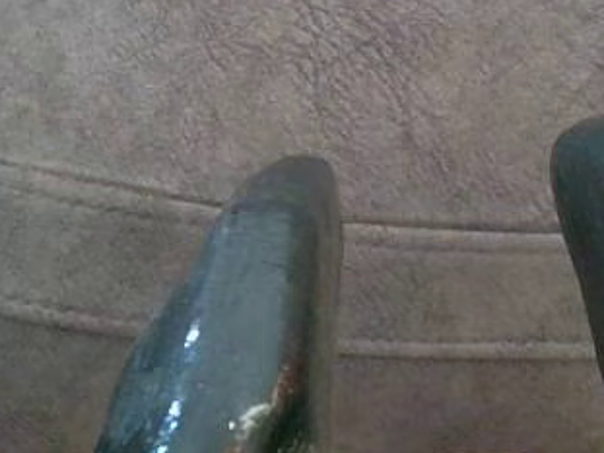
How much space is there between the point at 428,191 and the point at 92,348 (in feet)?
0.359

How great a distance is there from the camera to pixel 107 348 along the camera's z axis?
0.772ft

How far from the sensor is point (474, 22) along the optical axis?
8.50 inches

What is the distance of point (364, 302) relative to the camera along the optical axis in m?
0.221

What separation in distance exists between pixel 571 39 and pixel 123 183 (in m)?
0.132

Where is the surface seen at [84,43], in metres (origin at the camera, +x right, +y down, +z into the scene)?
(-0.064, -0.055, 0.234)

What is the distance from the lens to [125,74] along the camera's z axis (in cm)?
22.7

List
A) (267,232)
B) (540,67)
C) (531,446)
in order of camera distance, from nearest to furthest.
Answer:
(267,232)
(540,67)
(531,446)

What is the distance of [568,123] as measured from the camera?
20.5 cm

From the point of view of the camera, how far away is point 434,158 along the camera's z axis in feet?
0.690

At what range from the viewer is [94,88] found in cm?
22.7

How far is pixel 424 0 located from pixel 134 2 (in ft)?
0.288

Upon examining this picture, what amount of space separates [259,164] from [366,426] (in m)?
0.091

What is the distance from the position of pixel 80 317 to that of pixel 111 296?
0.012 metres

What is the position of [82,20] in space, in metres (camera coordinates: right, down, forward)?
(-0.066, -0.063, 0.238)

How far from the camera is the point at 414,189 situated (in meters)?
0.211

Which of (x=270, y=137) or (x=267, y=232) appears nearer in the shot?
(x=267, y=232)

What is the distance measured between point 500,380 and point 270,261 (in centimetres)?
17.9

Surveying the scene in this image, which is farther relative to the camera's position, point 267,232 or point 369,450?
point 369,450

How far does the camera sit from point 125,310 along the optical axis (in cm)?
22.9

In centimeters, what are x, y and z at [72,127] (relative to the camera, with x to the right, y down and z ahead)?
(-6.5, -2.9, 22.5)

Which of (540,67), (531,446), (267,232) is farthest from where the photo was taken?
(531,446)
